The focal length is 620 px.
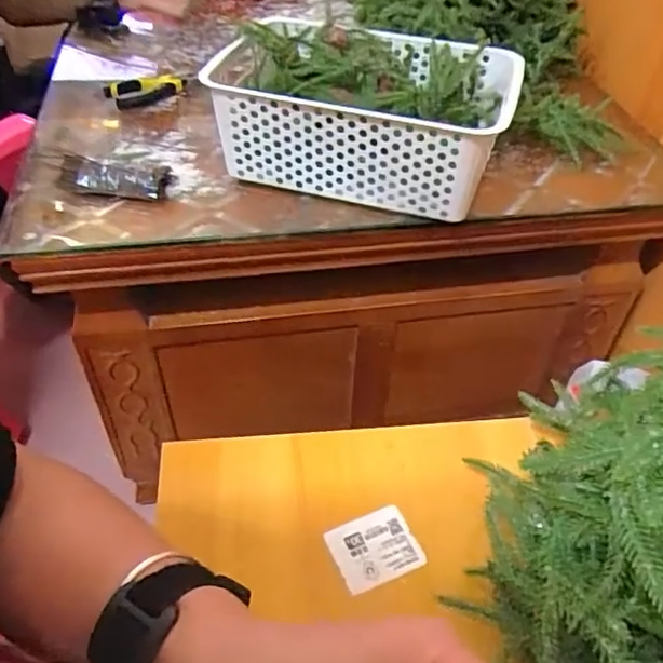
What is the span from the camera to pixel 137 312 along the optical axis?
0.744 metres

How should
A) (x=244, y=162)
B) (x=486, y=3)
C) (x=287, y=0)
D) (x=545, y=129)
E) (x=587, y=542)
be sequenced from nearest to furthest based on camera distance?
(x=587, y=542) → (x=244, y=162) → (x=545, y=129) → (x=486, y=3) → (x=287, y=0)

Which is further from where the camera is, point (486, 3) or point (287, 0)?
point (287, 0)

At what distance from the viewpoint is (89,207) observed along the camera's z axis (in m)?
0.672

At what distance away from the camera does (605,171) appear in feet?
2.470

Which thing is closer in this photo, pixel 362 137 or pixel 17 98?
pixel 362 137

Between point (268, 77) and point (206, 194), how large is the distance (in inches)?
6.20

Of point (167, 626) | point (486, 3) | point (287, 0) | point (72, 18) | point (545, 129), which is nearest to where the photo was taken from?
point (167, 626)

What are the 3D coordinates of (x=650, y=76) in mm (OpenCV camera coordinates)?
(470, -376, 915)

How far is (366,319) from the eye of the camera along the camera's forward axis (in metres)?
0.794

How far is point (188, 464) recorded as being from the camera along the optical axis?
1.586 ft

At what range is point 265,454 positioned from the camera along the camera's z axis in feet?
1.599

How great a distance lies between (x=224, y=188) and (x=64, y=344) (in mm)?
896

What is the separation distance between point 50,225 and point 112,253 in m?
0.085

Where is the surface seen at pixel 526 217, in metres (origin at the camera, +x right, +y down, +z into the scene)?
(0.215, -0.126, 0.686)

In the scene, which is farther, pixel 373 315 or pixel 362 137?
pixel 373 315

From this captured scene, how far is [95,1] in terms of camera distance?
102.6 centimetres

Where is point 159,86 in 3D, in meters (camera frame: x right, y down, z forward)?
(-0.239, -0.340, 0.863)

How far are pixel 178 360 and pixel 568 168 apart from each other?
535 millimetres

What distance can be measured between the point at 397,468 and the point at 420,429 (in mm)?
40

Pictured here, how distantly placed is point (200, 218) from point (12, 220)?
0.197 metres

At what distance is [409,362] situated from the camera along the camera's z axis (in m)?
0.851

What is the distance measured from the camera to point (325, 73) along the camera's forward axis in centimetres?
66.3
